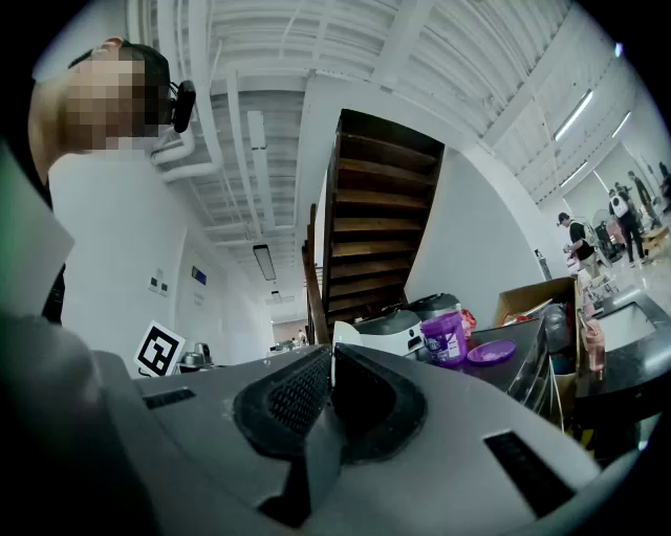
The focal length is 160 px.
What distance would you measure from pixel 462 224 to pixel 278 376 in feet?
6.321

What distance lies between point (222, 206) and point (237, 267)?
5.004ft

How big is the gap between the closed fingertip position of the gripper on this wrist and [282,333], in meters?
5.559

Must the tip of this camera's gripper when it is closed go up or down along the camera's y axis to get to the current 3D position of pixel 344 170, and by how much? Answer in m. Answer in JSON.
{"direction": "up", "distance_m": 0.869}

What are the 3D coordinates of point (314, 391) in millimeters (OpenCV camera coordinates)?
(-12, 79, 85)

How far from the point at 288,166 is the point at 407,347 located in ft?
6.040

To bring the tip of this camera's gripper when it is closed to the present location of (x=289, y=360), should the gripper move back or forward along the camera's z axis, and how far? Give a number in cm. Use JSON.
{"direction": "back", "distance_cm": 2.9}

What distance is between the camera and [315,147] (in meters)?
1.060

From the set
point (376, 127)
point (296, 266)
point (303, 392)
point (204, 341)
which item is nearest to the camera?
point (303, 392)

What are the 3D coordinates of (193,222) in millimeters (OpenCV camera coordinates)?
(-1465, -471, 1297)

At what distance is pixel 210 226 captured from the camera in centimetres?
154.3

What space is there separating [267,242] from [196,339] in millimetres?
1722

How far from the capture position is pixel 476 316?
1265 millimetres

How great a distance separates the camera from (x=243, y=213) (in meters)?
1.712

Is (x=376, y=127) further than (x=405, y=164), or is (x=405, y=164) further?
(x=405, y=164)

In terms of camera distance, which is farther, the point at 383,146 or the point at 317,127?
the point at 383,146

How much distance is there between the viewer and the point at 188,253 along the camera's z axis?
46.82 inches

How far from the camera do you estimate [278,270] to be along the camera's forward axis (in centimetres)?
350.9

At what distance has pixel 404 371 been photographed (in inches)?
2.55

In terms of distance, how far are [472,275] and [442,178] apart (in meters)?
1.105

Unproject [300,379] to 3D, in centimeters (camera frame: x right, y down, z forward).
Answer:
(-1.8, 6.1, 7.4)

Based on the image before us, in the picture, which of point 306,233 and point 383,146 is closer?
point 383,146

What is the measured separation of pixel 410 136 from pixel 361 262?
1.484 metres

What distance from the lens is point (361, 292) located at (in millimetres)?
2118

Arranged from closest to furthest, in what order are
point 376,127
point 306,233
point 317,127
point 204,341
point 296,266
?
point 317,127 → point 376,127 → point 204,341 → point 306,233 → point 296,266

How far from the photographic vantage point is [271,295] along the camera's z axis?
4.573 meters

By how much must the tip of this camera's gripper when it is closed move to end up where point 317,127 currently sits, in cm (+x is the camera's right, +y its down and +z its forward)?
(-11.1, -106.4, 80.6)
